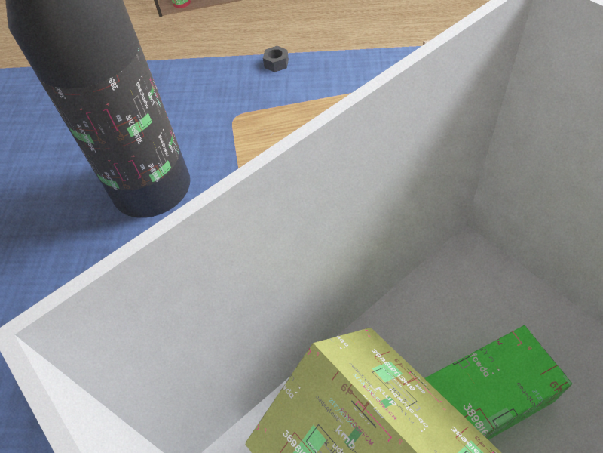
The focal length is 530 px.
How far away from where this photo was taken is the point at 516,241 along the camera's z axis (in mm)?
410

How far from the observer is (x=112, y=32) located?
0.35 m

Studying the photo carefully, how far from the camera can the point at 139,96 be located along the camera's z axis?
0.40m

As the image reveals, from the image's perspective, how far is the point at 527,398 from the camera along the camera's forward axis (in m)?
0.33

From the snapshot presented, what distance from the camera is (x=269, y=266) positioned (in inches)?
10.47

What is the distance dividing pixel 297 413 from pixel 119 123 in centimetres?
24.6

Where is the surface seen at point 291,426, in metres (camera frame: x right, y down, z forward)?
(-0.006, 0.111, 0.295)

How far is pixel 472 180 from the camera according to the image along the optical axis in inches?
15.39

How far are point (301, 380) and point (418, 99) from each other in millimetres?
161

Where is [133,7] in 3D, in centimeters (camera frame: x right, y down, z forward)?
(-66.3, -86.5, 209.9)

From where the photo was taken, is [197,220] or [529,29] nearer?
[197,220]

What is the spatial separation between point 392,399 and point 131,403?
0.435 feet

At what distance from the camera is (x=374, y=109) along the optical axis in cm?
24.3

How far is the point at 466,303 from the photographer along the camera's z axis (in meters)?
0.41

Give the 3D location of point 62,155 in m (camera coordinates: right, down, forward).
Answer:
(-0.243, -0.073, 0.541)

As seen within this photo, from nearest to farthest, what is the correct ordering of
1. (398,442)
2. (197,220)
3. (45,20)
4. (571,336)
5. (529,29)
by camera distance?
(197,220) → (398,442) → (529,29) → (45,20) → (571,336)

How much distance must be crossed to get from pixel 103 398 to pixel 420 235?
0.796ft

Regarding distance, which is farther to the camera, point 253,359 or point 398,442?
point 253,359

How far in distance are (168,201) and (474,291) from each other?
0.27 metres

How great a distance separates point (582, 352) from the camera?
0.38 m

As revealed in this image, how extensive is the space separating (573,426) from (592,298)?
9.1cm

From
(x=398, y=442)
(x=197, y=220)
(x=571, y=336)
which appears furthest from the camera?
(x=571, y=336)

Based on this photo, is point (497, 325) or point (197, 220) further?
point (497, 325)
